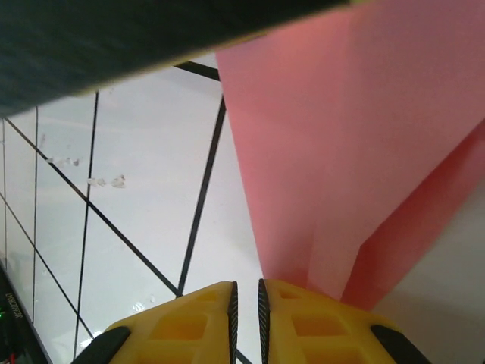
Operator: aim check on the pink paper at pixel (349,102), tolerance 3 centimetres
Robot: No.
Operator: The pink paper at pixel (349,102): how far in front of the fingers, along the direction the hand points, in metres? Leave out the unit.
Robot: 0.015
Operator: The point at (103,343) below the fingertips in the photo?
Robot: Yes.
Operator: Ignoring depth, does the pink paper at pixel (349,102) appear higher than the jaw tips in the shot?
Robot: Yes.
